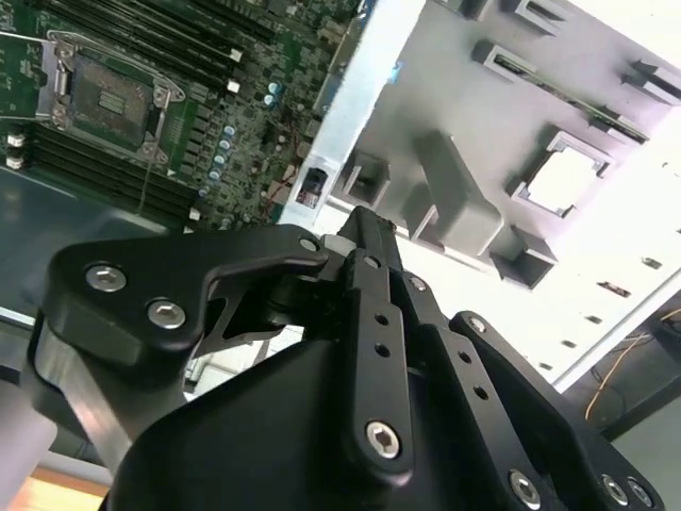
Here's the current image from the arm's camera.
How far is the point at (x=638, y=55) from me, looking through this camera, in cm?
30.7 cm
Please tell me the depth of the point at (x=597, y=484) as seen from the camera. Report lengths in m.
0.077 m
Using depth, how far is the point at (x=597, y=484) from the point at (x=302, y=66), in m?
0.304 m
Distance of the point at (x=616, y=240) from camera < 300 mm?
no
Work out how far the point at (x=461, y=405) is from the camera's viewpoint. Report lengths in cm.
7.9 cm
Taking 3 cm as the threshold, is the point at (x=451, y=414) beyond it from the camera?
yes
